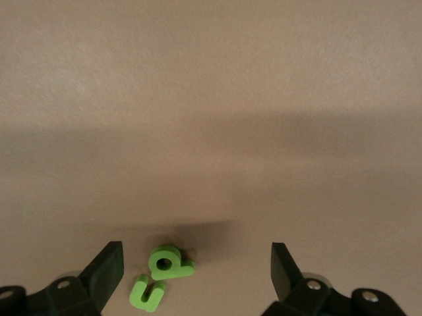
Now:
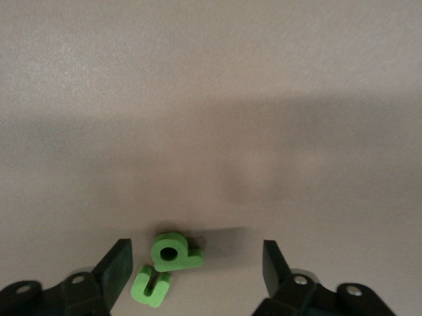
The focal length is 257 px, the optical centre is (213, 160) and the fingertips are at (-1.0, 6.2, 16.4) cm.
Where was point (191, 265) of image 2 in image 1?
[184, 274]
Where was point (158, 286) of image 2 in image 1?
[154, 292]
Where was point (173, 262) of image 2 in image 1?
[167, 271]
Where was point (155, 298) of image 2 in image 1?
[151, 304]
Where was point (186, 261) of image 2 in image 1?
[179, 270]
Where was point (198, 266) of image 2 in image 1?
[190, 274]
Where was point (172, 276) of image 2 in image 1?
[166, 284]
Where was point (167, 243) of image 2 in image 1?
[163, 254]
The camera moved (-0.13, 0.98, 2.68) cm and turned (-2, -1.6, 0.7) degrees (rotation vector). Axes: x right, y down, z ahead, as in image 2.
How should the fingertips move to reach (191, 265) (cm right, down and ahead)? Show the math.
Match in image 1: (184, 274)
Lens distortion: small
Corrected for the turn = (184, 274) rotated by (2, 1.6, -0.7) degrees = (193, 263)
Shift in x = 193 - 191 = 2 px, too small to triangulate
Depth by eye ≈ 16.6 cm
Right of the camera = (x - centre x) × depth / focal length = (191 - 213) × 16.6 / 257 = -1.4 cm
Down from the camera = (y - centre y) × depth / focal length = (265 - 160) × 16.6 / 257 = 6.8 cm
From the fingertips = (right, down, depth) - fingertips = (-1.4, 6.8, 16.6) - (-1.0, 6.2, 16.4) = (-0.4, 0.6, 0.2) cm
If I closed now, would that point be between the fingertips? yes
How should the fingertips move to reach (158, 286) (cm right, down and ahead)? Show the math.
Match in image 1: (154, 292)
Lens distortion: small
Corrected for the turn = (154, 292) rotated by (2, 1.6, -0.7) degrees = (164, 281)
Shift in x = 164 - 158 = 6 px, too small to triangulate
Depth by eye ≈ 17.1 cm
Right of the camera = (x - centre x) × depth / focal length = (158 - 213) × 17.1 / 257 = -3.7 cm
Down from the camera = (y - centre y) × depth / focal length = (286 - 160) × 17.1 / 257 = 8.4 cm
From the fingertips = (right, down, depth) - fingertips = (-3.7, 8.4, 17.1) - (-1.0, 6.2, 16.4) = (-2.7, 2.2, 0.7) cm
If I closed now, would that point be between the fingertips? no
